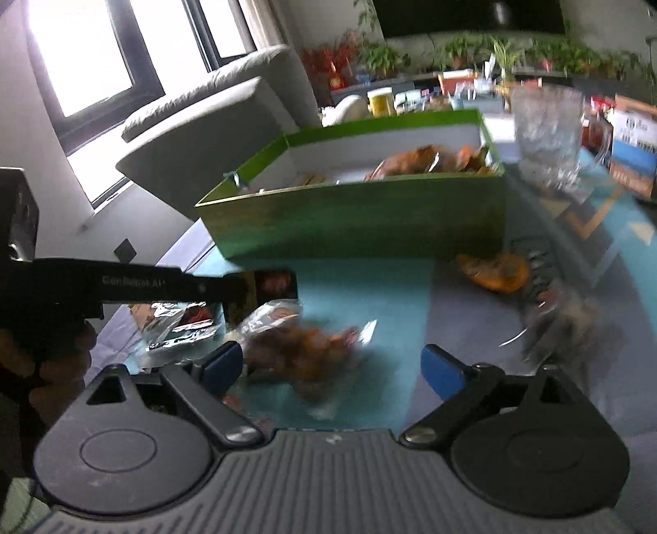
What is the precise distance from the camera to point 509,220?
0.233 meters

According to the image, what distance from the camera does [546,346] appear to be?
5.08 inches

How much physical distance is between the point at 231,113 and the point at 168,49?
1410mm

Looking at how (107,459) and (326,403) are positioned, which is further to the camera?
(326,403)

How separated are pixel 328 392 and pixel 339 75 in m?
2.577

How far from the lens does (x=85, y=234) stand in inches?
33.47

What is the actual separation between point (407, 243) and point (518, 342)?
110 mm

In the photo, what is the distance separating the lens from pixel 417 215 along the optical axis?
20.4 cm

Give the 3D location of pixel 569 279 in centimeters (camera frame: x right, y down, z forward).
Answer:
(16.6, 0.4, 16.7)

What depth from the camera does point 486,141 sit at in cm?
24.5

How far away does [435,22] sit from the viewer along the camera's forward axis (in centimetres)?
168.0

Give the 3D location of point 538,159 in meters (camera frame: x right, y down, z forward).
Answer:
(0.208, -0.114, 0.240)

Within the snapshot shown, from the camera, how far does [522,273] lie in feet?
0.552

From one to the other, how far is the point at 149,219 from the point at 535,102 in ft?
4.478

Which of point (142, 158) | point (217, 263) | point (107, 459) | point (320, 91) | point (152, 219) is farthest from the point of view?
point (320, 91)

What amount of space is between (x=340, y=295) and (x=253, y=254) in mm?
114

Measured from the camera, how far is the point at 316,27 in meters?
1.937

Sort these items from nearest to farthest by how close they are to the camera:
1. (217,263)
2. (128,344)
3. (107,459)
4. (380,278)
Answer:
(107,459) → (380,278) → (128,344) → (217,263)

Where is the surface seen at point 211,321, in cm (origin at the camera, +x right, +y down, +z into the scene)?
(-9.9, 4.0, 23.5)

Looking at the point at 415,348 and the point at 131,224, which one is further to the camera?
the point at 131,224

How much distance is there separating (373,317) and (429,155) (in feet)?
0.414

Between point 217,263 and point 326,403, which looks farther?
point 217,263

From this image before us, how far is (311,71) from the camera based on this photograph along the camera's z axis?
2159mm
